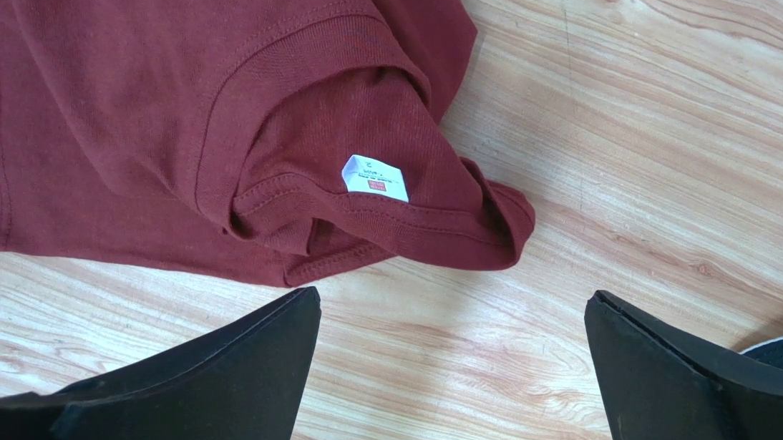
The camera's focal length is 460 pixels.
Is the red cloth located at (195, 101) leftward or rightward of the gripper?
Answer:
Left
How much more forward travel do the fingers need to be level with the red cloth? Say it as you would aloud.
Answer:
Four inches
